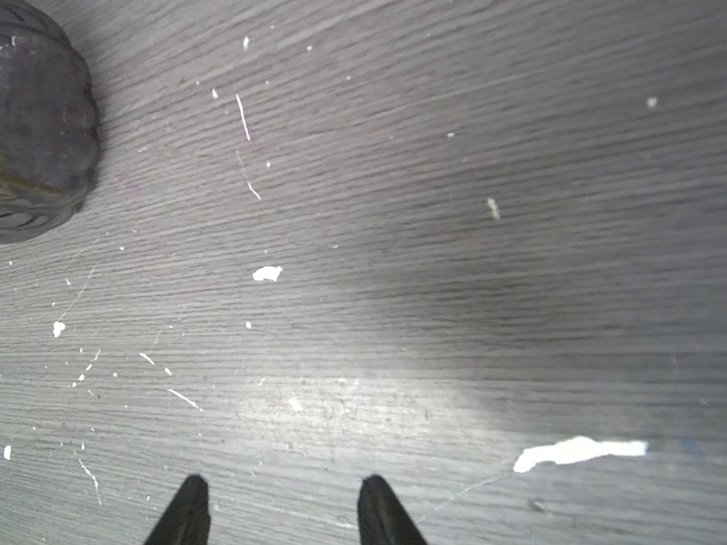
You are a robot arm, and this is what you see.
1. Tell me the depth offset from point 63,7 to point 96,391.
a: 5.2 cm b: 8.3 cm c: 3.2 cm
c
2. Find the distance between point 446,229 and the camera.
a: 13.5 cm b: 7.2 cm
a
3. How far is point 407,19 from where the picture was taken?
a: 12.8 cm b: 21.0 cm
a
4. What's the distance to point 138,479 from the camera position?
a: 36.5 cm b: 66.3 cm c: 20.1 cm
c
